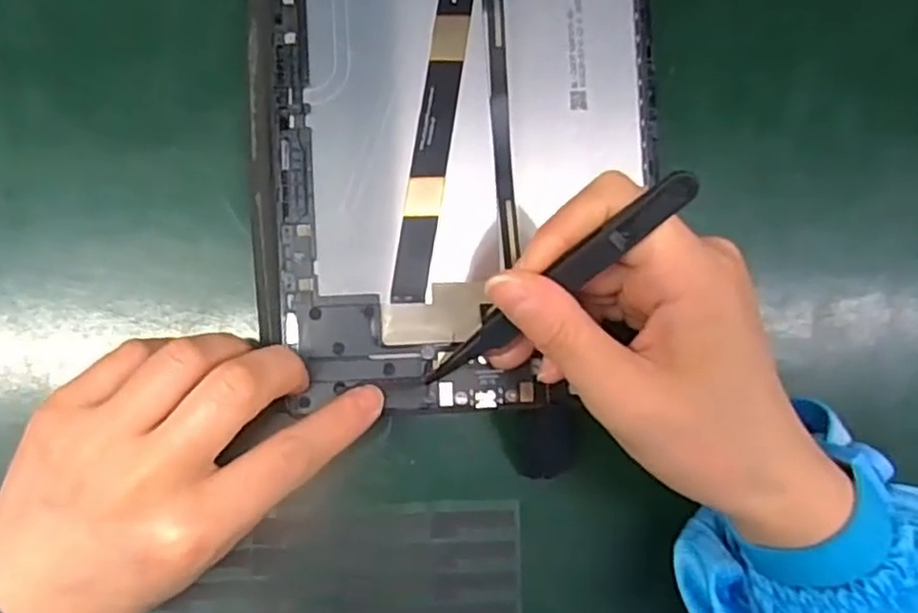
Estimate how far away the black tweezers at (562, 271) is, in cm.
22.7
